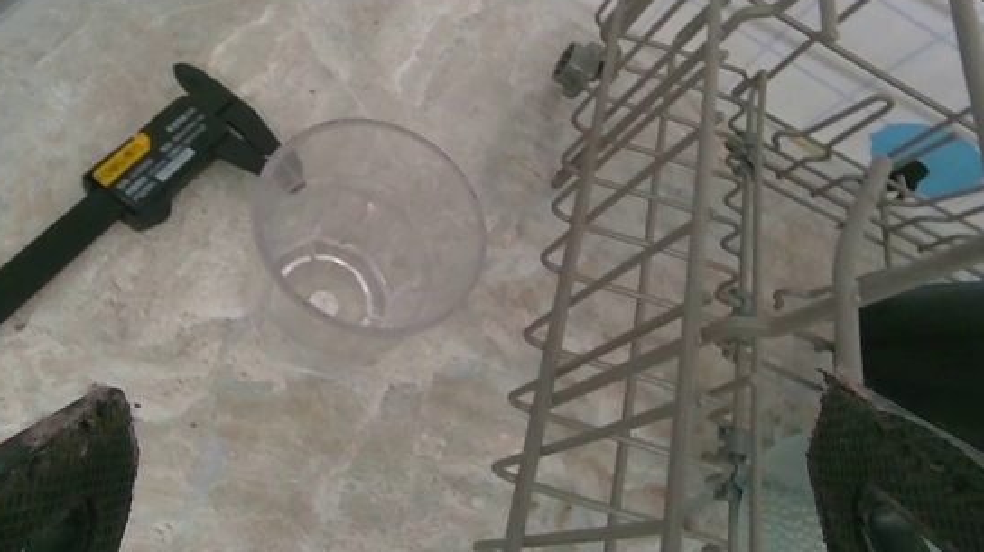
Q1. From the wrist camera's view, on which side of the gripper, right or left, could another object sit while sharing the black caliper at (x=71, y=230)'s side?
A1. Left

Q2. If you covered the right half of this photo with your hand, would most of the rack at (x=705, y=193) still be visible?
A2. No

